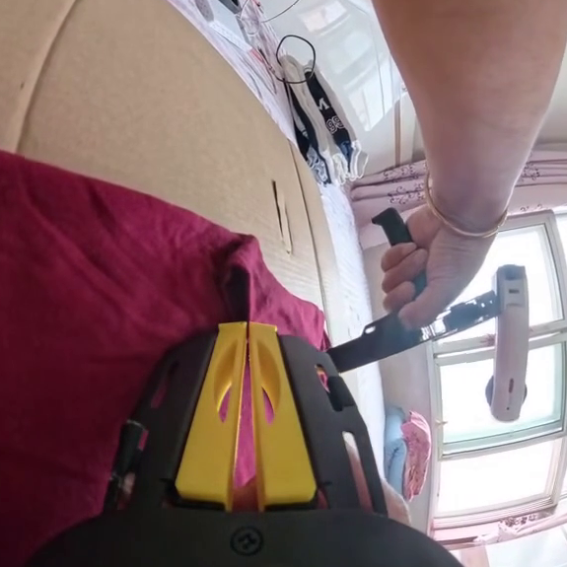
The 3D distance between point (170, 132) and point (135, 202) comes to 14.2 centimeters.
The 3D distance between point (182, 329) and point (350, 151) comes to 123.1 centimeters.
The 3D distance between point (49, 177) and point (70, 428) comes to 14.3 centimeters.
